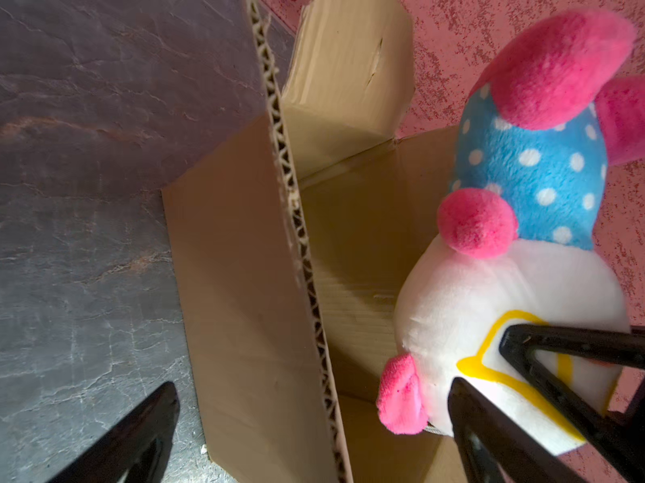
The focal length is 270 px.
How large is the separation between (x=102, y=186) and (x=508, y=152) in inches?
10.60

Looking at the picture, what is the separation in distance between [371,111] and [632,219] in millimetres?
727

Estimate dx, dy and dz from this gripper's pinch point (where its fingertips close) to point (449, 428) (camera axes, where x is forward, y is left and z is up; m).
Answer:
(0.044, -0.067, -0.037)

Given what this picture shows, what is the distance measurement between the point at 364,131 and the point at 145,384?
0.25 m

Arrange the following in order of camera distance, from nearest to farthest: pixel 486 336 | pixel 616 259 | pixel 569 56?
pixel 569 56, pixel 486 336, pixel 616 259

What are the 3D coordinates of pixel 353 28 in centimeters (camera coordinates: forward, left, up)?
(14.2, -1.6, 10.4)

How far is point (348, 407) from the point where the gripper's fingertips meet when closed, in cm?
21.4

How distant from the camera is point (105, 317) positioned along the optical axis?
0.20 m

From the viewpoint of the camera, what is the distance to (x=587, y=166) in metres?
0.13

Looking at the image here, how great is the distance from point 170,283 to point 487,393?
23.7cm

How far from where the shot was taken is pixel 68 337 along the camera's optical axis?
0.592 feet

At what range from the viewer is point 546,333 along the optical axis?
0.420 feet

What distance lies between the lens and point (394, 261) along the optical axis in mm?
242

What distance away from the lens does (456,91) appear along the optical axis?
0.56 meters

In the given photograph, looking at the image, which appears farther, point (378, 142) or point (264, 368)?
point (378, 142)

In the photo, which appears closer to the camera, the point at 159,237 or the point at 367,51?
the point at 367,51

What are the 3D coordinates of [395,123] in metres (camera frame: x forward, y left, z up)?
(0.218, -0.057, 0.088)

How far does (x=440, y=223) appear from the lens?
0.14 metres

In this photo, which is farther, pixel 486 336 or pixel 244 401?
pixel 244 401

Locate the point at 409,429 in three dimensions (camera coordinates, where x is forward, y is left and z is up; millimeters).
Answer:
(142, -44, -90)

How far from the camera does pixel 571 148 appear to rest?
126 mm

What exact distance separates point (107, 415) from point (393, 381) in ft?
0.67

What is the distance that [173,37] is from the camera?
26.7 centimetres

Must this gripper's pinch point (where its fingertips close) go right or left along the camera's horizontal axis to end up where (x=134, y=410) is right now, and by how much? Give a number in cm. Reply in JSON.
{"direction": "left", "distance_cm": 5.1}

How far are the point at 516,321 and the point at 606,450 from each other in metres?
0.06

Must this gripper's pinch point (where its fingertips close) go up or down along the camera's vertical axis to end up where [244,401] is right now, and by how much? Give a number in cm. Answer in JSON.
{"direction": "down", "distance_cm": 5.2}

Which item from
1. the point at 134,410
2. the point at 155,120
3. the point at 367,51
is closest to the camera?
the point at 134,410
